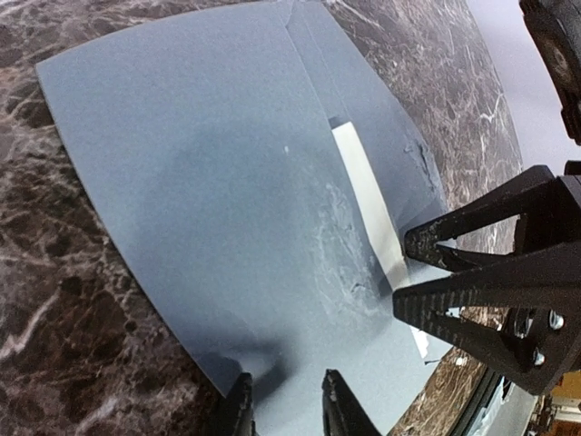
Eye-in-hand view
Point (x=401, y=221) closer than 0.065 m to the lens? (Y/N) N
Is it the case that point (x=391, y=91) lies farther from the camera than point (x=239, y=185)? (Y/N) Y
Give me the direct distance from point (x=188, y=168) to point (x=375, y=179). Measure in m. ~0.087 m
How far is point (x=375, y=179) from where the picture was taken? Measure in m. ~0.140 m
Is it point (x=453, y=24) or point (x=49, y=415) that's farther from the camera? point (x=453, y=24)
